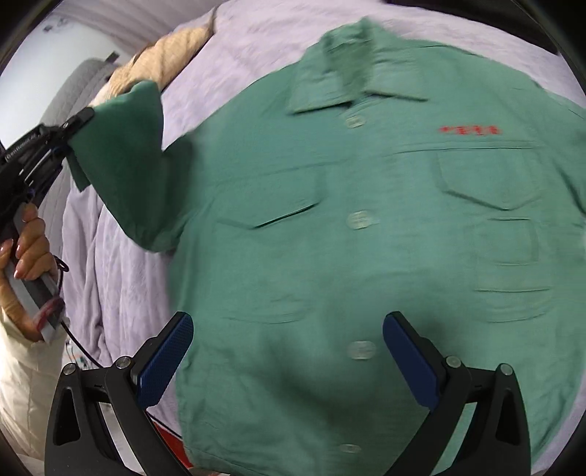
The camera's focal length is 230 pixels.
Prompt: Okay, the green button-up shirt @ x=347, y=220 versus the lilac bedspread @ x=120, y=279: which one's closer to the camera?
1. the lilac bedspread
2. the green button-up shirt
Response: 2.

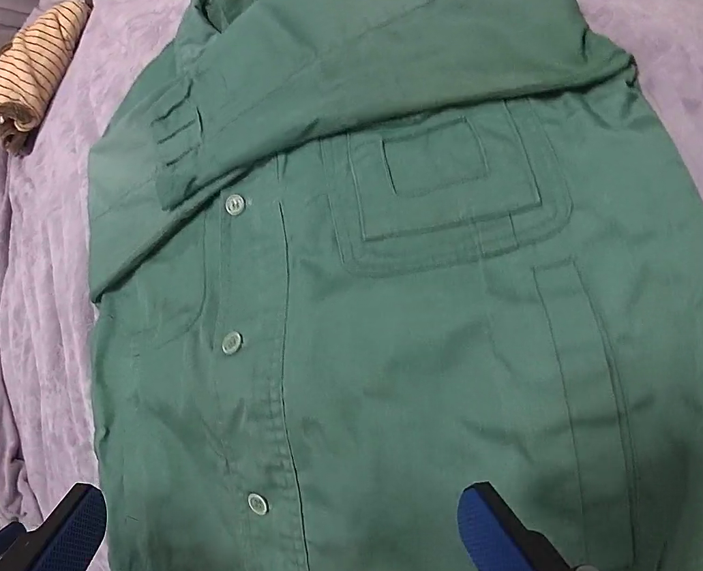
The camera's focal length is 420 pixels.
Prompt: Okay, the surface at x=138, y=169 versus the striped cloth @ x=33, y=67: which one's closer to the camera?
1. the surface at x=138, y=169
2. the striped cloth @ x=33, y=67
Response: 1.

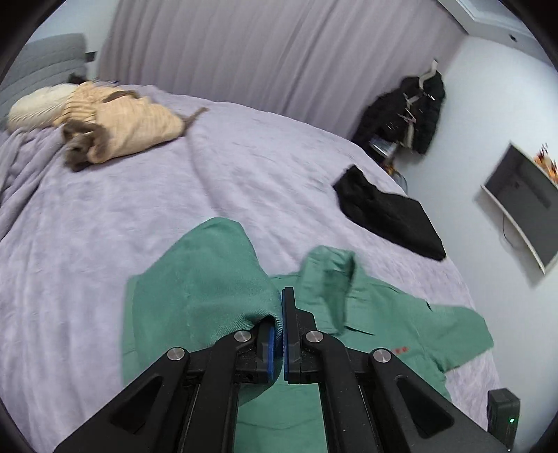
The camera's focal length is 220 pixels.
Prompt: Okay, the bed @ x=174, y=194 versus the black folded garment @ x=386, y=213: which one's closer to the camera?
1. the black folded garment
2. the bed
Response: 2.

